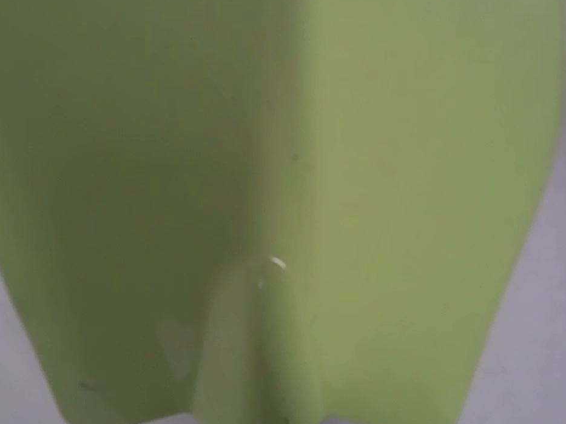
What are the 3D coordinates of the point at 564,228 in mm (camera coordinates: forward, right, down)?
(58, 36, 2)

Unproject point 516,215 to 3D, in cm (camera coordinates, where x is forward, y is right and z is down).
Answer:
(5.8, 3.1, 0.1)

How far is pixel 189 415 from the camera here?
0.279 ft

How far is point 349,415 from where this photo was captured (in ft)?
0.265

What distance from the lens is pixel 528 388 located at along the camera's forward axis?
2.82 inches

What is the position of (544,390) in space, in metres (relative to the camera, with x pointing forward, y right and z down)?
(0.072, 0.043, 0.028)

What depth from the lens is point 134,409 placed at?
3.40 inches

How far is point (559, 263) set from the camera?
60mm

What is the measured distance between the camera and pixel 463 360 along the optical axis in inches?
2.77

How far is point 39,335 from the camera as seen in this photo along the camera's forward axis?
7.7 cm

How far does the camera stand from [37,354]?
0.080 m

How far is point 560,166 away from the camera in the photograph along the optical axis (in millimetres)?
55
